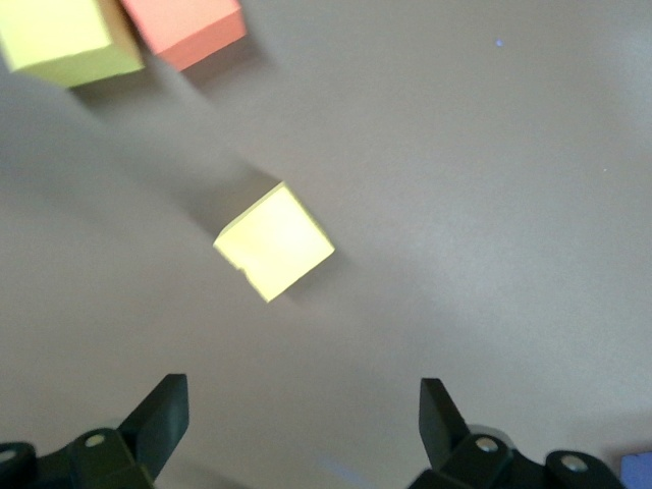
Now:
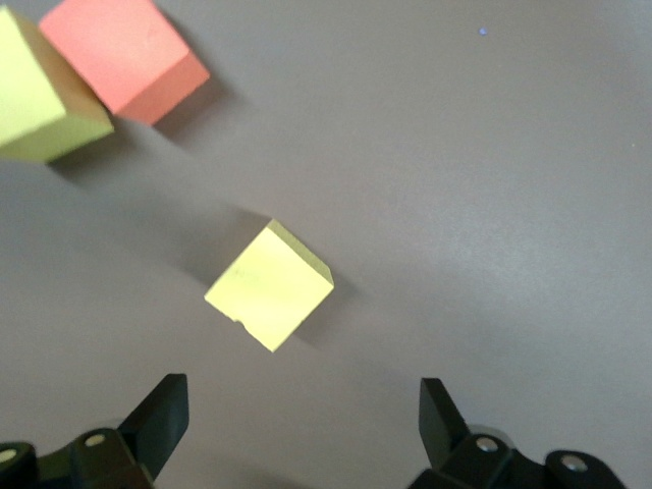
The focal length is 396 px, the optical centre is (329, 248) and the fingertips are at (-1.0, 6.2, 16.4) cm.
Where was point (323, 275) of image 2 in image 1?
[326, 239]
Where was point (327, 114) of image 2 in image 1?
[348, 92]
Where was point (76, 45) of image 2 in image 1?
out of view
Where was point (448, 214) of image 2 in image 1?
[439, 203]
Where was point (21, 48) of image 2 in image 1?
out of view
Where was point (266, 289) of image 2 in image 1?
[272, 244]
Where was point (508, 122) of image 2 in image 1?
[505, 130]
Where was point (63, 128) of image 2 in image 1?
[99, 59]
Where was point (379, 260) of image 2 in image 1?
[372, 234]
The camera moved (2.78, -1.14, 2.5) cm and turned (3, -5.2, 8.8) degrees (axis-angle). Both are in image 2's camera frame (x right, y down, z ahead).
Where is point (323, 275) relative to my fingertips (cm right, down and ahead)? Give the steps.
Same point in image 1: (326, 239)
Lens distortion: small
Without the rotation = (326, 239) rotated by (-3, 5.2, -8.8) degrees = (362, 257)
Shift in x = 362 - 323 = 39 px
Pixels from centre = 362 - 329 = 33 px
Depth = (focal length * move right - pixels from centre * move ahead) / shift = (396 * 2.78 - 33 * 2.5) / 39 = (1100.88 - 82.5) / 39 = 1018.38 / 39 = 26.1 cm
Right of the camera = (x - centre x) * depth / focal length = (323 - 329) * 26.1 / 396 = -0.4 cm
Down from the camera = (y - centre y) * depth / focal length = (275 - 248) * 26.1 / 396 = 1.8 cm
From the fingertips = (right, down, depth) - fingertips = (-0.4, 1.8, 26.1) - (-1.0, 6.2, 16.4) = (0.6, -4.4, 9.7) cm
Between the fingers? no
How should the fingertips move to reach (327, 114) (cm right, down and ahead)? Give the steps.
Same point in image 1: (348, 92)
Lens distortion: small
Without the rotation = (348, 92) rotated by (-3, 5.2, -8.8) degrees = (361, 111)
Shift in x = 361 - 327 = 34 px
Pixels from centre = 361 - 329 = 32 px
Depth = (focal length * move right - pixels from centre * move ahead) / shift = (396 * 2.78 - 32 * 2.5) / 34 = (1100.88 - 80) / 34 = 1020.88 / 34 = 30.0 cm
Right of the camera = (x - centre x) * depth / focal length = (327 - 329) * 30.0 / 396 = -0.2 cm
Down from the camera = (y - centre y) * depth / focal length = (114 - 248) * 30.0 / 396 = -10.2 cm
From the fingertips = (right, down, depth) - fingertips = (-0.2, -10.2, 30.0) - (-1.0, 6.2, 16.4) = (0.8, -16.4, 13.6) cm
Between the fingers? no
